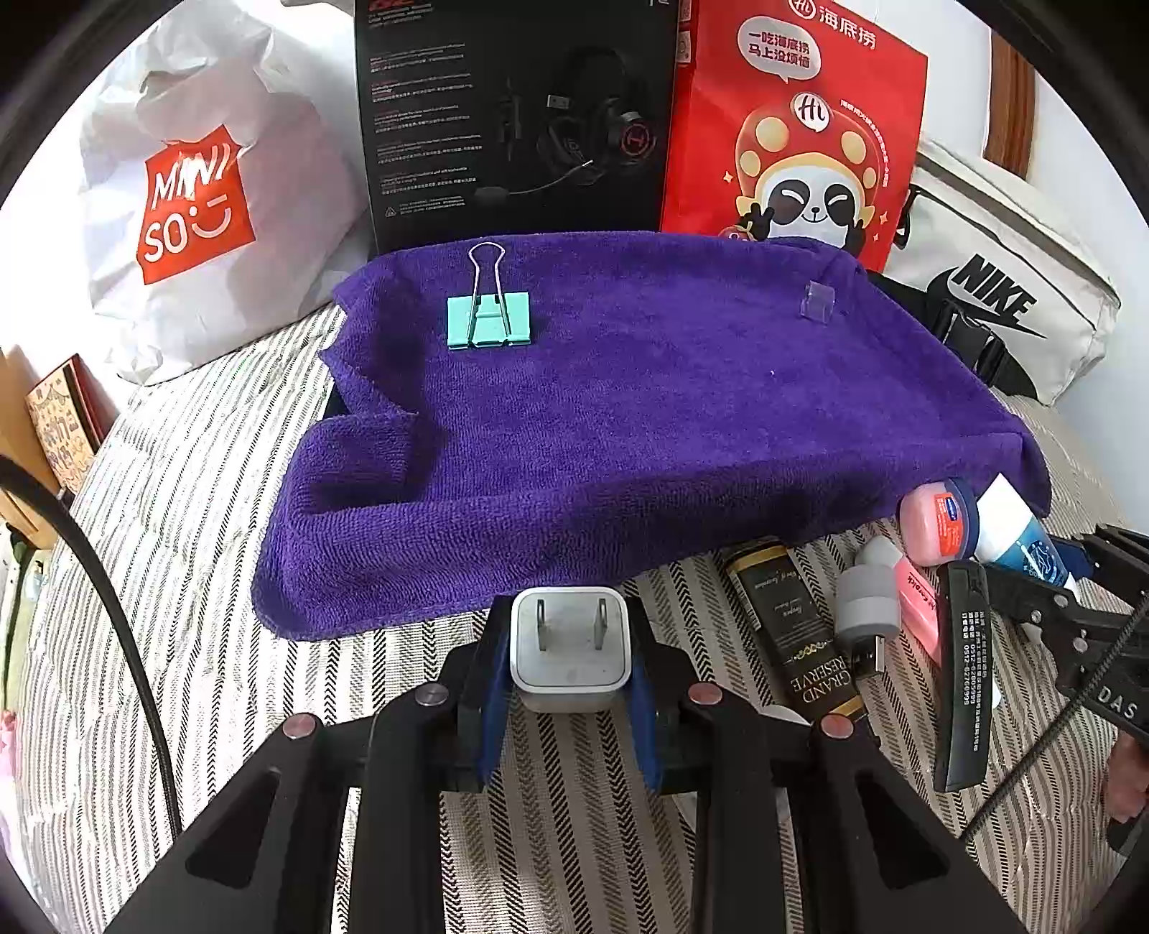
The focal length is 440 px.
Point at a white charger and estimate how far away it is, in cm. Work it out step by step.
Pixel: (568, 634)
Opposite edges: (510, 649), (630, 649)
Size in pixels = 630 - 510 = 120 px
Actual size ~ 2.7 cm
Depth = focal length * actual size / size in pixels = 440 * 2.7 / 120 = 9.9 cm
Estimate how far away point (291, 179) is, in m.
0.166
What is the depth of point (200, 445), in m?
0.173
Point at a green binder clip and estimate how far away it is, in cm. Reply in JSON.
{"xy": [496, 319], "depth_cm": 20.1}
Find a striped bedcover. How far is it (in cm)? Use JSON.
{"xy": [564, 844], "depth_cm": 8.5}
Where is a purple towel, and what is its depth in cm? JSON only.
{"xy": [672, 413], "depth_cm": 17.6}
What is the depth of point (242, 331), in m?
0.218
